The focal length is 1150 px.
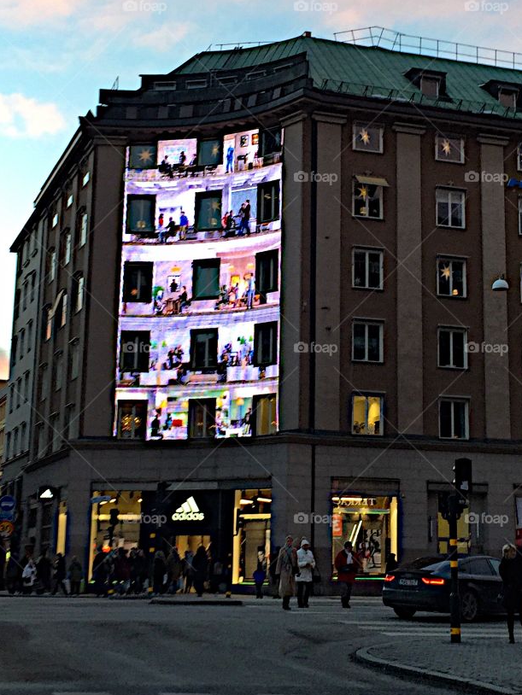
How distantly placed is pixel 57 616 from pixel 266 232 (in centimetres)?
2295

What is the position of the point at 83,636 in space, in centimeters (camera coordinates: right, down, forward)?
(-277, 450, 1828)

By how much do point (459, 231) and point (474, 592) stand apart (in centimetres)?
2188

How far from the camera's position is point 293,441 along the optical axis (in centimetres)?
4060

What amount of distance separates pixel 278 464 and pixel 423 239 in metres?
10.3

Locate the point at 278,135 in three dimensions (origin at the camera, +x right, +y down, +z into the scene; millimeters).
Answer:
(687, -8170, 44034)

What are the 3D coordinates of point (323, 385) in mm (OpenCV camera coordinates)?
(2234, 1356, 41264)

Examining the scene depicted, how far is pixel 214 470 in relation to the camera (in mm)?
43097

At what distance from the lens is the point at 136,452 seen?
44.2 metres

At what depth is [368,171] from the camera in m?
43.4

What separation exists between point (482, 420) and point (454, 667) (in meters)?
28.9

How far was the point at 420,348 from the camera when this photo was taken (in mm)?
42619

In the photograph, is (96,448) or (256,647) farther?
(96,448)

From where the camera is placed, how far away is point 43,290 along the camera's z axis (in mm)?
57884

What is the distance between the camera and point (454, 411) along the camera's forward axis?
42.8 m

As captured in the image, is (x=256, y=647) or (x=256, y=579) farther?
(x=256, y=579)

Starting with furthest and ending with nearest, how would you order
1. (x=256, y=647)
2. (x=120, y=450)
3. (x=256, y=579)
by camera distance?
(x=120, y=450) > (x=256, y=579) > (x=256, y=647)

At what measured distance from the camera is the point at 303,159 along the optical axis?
43.0 m

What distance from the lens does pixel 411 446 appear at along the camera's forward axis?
137 feet

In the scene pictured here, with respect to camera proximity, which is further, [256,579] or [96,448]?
[96,448]

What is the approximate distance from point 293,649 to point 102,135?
32835 millimetres

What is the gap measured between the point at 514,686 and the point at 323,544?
2781 cm

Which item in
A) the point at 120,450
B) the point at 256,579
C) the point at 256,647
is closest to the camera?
the point at 256,647
